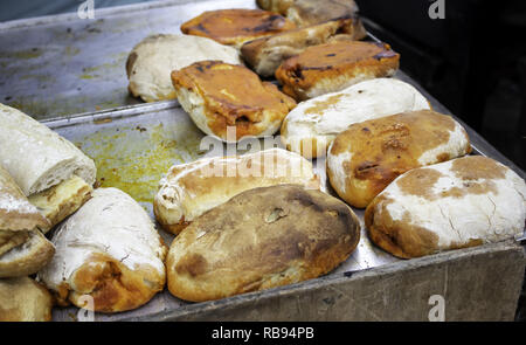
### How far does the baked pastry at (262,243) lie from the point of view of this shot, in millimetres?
Roughly 629 mm

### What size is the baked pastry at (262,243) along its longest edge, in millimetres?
Roughly 160 mm

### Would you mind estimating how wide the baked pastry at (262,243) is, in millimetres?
Roughly 81 mm

